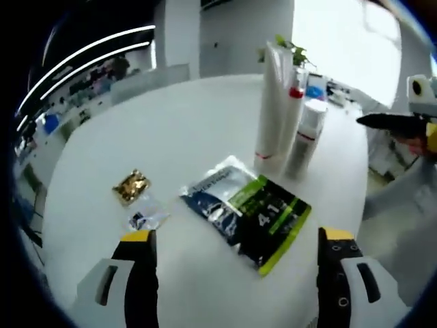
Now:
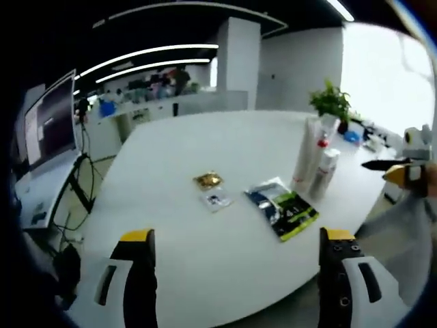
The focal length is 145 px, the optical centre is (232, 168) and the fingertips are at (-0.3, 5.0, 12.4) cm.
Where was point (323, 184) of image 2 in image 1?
[309, 157]
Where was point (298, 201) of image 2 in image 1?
[273, 191]
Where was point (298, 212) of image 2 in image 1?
[277, 213]
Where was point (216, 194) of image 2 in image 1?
[141, 210]
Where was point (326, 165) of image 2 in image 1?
[311, 127]
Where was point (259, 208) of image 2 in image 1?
[210, 221]
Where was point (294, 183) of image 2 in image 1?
[260, 162]
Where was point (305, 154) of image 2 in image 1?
[272, 113]
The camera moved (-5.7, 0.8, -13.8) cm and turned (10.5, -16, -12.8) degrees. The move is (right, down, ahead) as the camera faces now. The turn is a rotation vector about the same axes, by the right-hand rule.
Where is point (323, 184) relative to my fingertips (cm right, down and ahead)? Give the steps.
Match in image 1: (309, 157)
Lens distortion: too large to triangulate
Estimated depth ~ 28.6 cm
Right of the camera ~ 21.2 cm
Down from the camera ~ 3.7 cm
Offset = (right, down, depth) - fingertips = (21.2, 3.7, 28.6) - (-0.3, 5.0, 12.4) = (21.5, -1.3, 16.2) cm
Between the fingers? no
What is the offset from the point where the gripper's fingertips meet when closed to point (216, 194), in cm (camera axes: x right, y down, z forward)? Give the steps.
Match in image 1: (141, 210)
Lens distortion: too large to triangulate
Estimated depth ~ 32.8 cm
Right of the camera ~ -3.5 cm
Down from the camera ~ 6.0 cm
Offset = (right, down, depth) - fingertips = (-3.5, 6.0, 32.8) - (-0.3, 5.0, 12.4) = (-3.2, 1.0, 20.4) cm
Between the fingers? no
